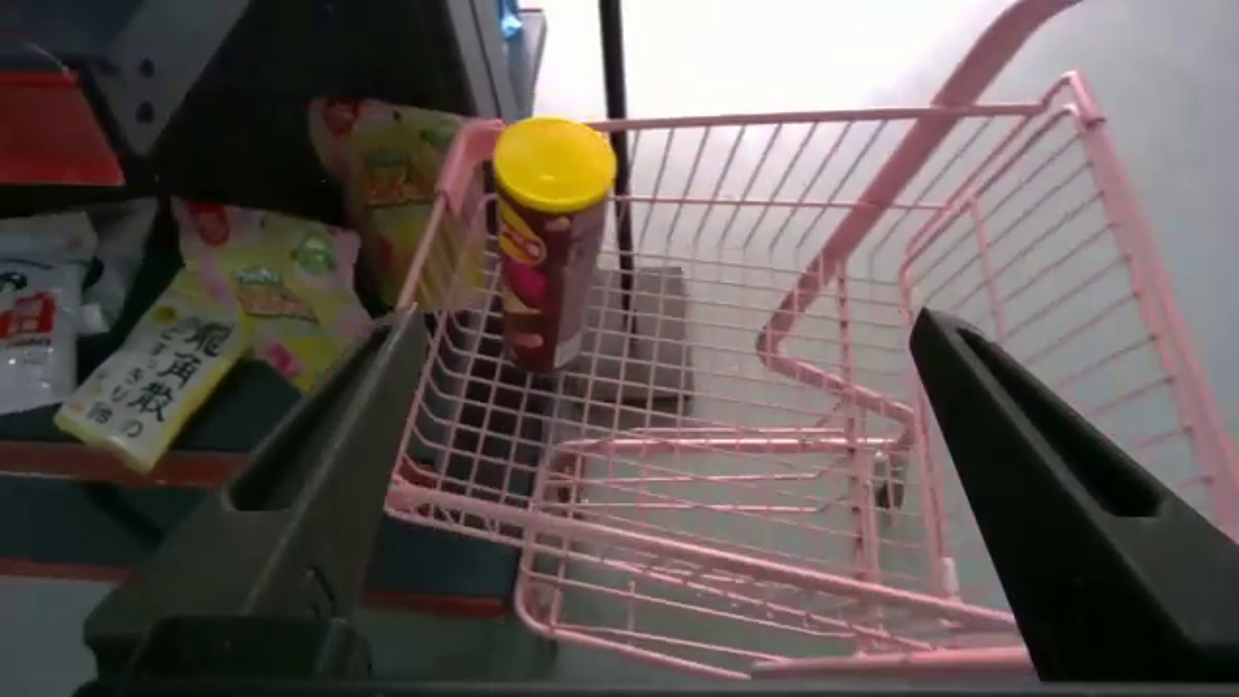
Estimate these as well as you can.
**What's the yellow lid at pixel (552, 153)'s width? (in cm)**
6.8 centimeters.

**the depth at the yellow lid at pixel (552, 153)? (in cm)**
36.6 centimeters.

